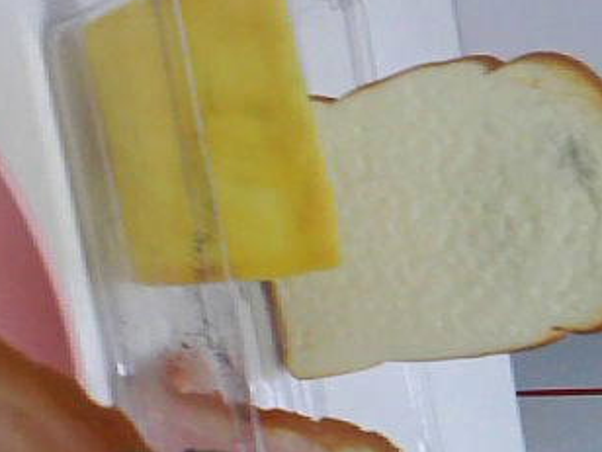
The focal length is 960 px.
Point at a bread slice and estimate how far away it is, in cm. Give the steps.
Pixel: (493, 180)
Endpoints: (435, 64), (476, 355)
Span in pixels = √((476 − 435)² + (355 − 64)²) = 294 px
Real span ≈ 10.1 cm
Distance = focal length × real span / span in pixels = 960 × 10.1 / 294 = 33.0 cm
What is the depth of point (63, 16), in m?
0.297
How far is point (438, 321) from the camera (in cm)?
34.3
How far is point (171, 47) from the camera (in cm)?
25.8
